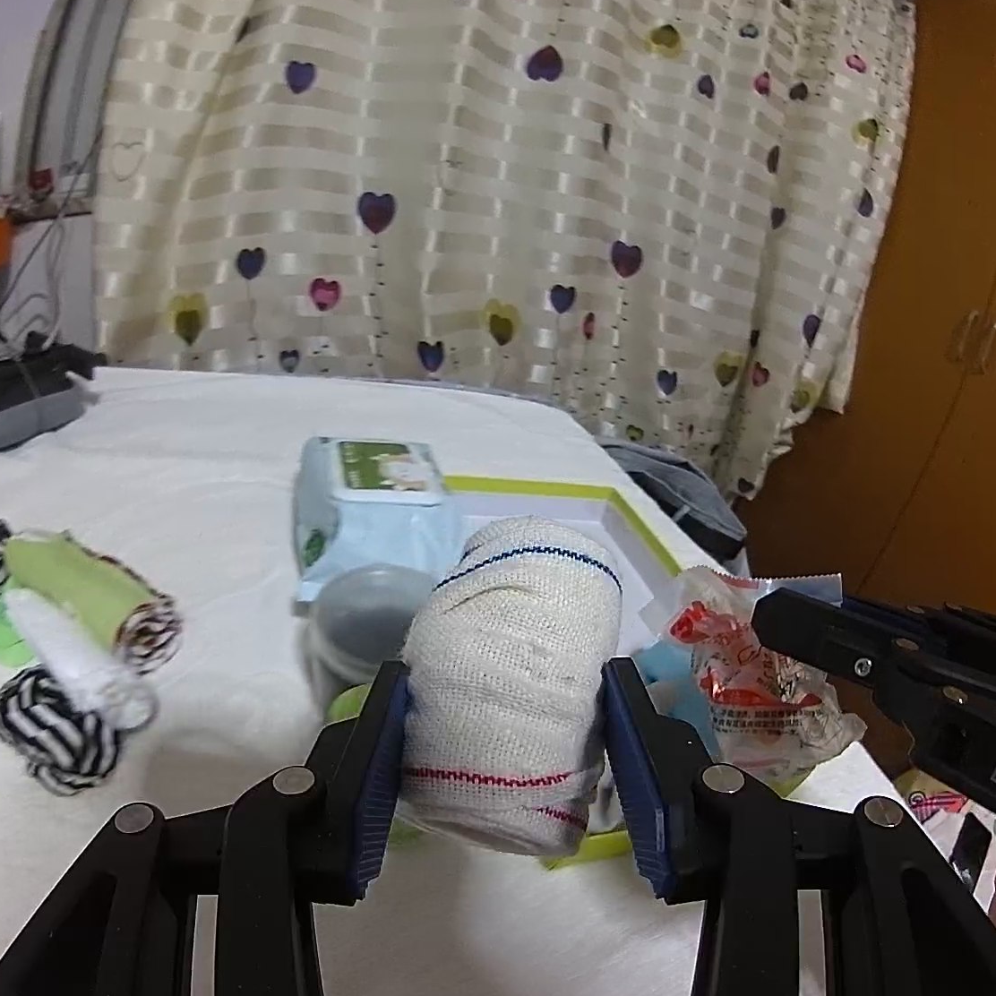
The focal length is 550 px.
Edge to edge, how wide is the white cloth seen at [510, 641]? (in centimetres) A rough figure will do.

It's about 4 cm across.

